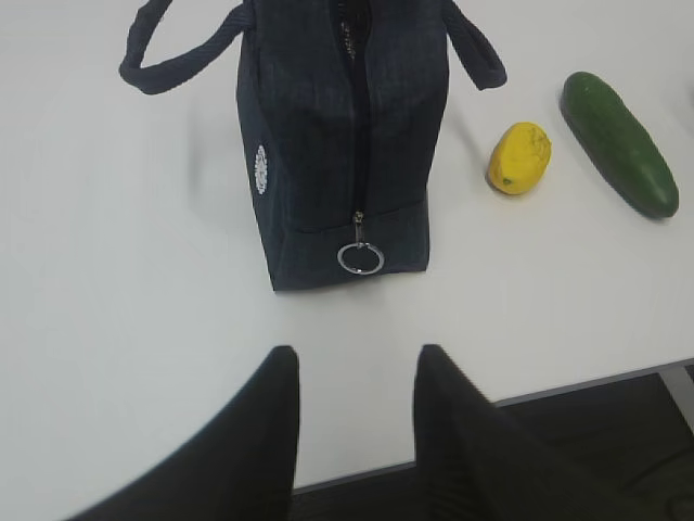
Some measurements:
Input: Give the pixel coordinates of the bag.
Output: (337, 130)
